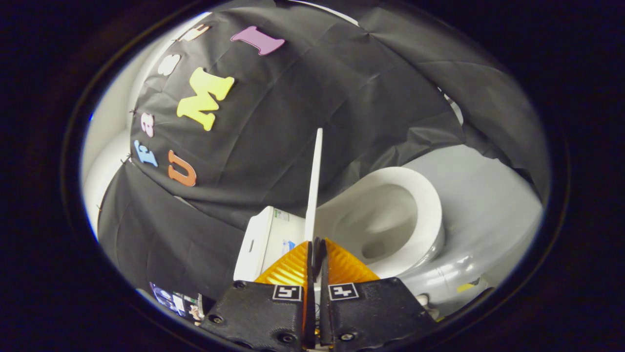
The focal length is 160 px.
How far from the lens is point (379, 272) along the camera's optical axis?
241mm

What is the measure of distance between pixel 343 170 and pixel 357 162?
11.0 centimetres

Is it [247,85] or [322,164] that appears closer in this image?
[247,85]

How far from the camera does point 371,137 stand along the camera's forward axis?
870mm

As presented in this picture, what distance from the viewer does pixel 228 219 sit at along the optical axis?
49.84 inches

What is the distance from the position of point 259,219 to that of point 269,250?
0.602 feet

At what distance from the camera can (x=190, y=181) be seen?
1.021 m

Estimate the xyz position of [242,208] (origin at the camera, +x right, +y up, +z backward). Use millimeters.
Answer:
(-648, -298, -1247)

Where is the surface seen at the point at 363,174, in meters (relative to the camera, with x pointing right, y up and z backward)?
(0.320, 0.028, -1.053)

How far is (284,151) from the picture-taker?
92.9 centimetres

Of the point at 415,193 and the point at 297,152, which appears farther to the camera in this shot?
the point at 297,152

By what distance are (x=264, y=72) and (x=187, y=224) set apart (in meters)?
1.529

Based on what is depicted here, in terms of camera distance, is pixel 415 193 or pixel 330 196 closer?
pixel 415 193

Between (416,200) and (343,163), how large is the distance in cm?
74.2

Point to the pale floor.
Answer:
(488, 205)

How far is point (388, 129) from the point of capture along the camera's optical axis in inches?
31.45

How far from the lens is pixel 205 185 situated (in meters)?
1.052

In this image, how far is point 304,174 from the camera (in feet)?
3.478

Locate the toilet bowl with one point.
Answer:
(390, 220)
